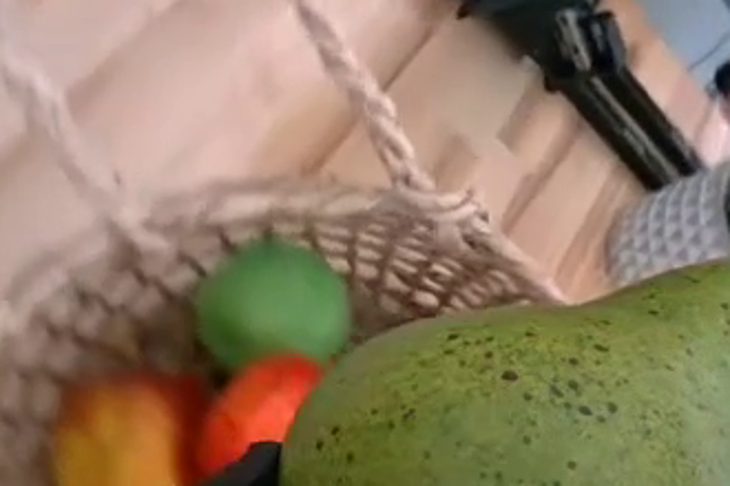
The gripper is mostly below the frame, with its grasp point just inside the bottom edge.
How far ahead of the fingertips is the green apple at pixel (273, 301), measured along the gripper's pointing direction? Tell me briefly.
Around 26.5 cm to go.
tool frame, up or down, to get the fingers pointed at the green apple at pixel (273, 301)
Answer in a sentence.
The gripper should go down.
